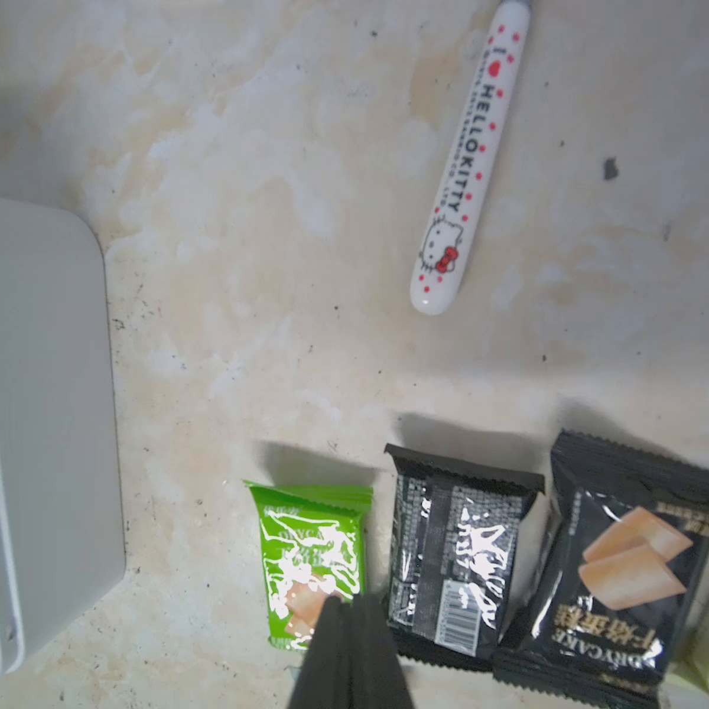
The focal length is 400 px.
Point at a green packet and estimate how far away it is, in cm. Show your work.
Pixel: (314, 515)
Edge pixels: (301, 650), (309, 486)
Apparent span = sqrt((309 - 301)**2 + (650 - 486)**2) = 164 px
Physical span ~ 6.7 cm
Distance from the camera = focal length * physical span / apparent span = 400 * 6.7 / 164 = 16.3 cm
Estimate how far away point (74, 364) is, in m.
0.168
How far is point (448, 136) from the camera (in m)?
0.128
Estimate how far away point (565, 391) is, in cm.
13.4
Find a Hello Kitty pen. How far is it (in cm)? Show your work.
Pixel: (439, 264)
Edge pixels: (452, 149), (494, 161)
Apparent span = sqrt((494 - 452)**2 + (161 - 149)**2) = 44 px
Physical span ~ 1.3 cm
Distance from the camera = focal length * physical span / apparent span = 400 * 1.3 / 44 = 11.8 cm
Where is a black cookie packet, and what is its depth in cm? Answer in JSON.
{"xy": [589, 641], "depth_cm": 13.1}
